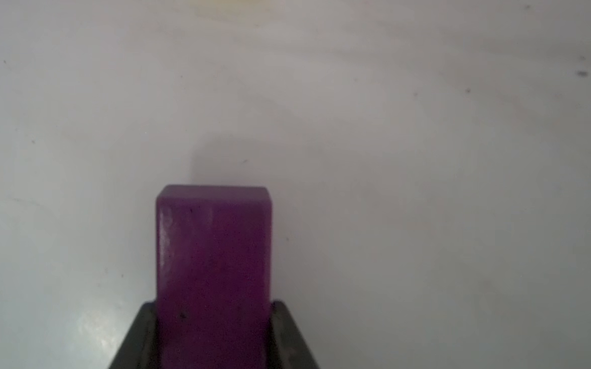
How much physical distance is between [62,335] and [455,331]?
0.12 meters

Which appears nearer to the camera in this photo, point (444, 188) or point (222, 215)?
point (222, 215)

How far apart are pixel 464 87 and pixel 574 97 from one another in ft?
0.09

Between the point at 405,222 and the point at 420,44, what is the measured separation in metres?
0.05

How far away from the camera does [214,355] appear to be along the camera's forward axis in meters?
0.09

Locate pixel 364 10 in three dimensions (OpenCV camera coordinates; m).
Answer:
(0.020, -0.049, 0.103)

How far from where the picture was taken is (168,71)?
0.323 ft

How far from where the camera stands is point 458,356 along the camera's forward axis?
113 mm

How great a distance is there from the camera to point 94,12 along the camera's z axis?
0.09 metres

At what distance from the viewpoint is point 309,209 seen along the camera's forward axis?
106mm

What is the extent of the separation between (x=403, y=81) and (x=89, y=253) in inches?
4.27

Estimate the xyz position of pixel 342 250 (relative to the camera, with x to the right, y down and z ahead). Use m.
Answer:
(0.012, 0.017, 0.108)

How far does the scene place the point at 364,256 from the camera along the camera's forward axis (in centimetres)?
10.9

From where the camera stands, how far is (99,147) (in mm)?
98

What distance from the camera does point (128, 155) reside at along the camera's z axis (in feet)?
0.33

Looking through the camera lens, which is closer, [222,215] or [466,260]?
[222,215]

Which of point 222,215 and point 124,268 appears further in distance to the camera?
point 124,268

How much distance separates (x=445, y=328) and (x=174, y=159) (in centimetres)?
8.8

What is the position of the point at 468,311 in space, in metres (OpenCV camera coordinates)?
(0.044, 0.031, 0.112)

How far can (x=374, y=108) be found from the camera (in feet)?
0.35
